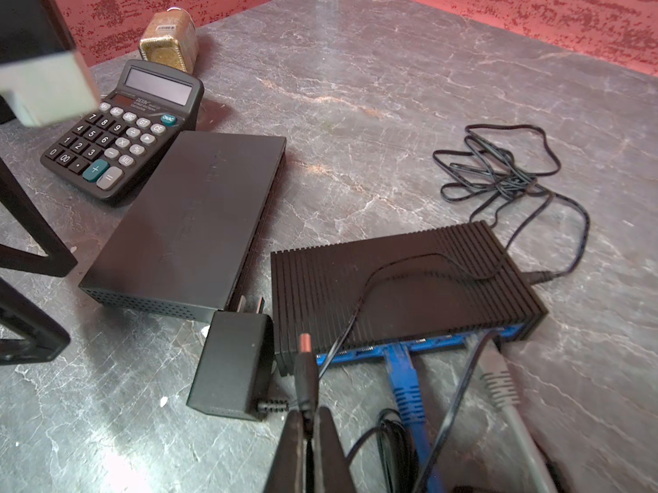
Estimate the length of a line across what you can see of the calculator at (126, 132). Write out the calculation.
Actual size ≈ 14.7 cm
Edge pixels: (76, 186), (182, 72)
Apparent size = √((182 − 76)² + (186 − 72)²) = 156 px
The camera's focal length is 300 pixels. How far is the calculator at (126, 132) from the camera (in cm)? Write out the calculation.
Depth = focal length × actual size ÷ apparent size = 300 × 14.7 ÷ 156 = 28.3 cm
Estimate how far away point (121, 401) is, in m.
0.177
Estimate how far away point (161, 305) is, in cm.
19.1
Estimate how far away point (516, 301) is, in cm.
15.8
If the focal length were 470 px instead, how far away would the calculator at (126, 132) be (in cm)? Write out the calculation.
Depth = focal length × actual size ÷ apparent size = 470 × 14.7 ÷ 156 = 44.3 cm
